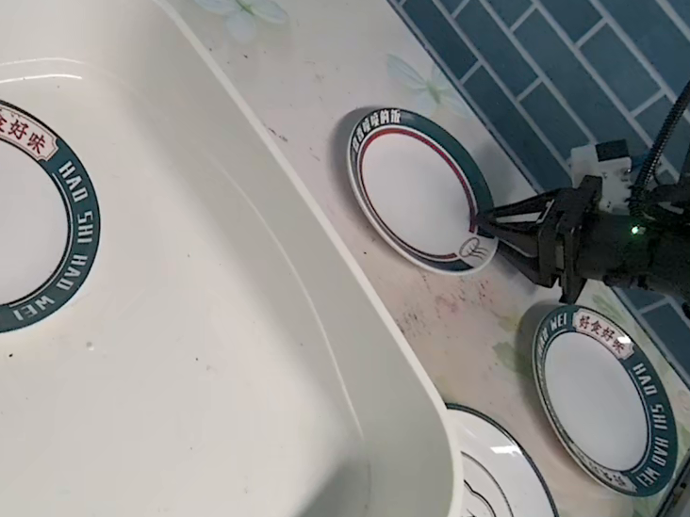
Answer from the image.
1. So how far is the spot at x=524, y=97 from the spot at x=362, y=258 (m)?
0.364 m
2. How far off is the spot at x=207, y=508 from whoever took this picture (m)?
0.403 m
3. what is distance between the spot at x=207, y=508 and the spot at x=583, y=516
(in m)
0.376 m
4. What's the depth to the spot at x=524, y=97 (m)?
0.868 m
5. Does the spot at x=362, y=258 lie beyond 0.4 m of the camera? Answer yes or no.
Yes
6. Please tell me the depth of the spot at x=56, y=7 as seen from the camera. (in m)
0.446 m
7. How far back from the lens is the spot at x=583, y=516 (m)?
0.624 m
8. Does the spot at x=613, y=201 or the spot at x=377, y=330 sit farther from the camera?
The spot at x=613, y=201
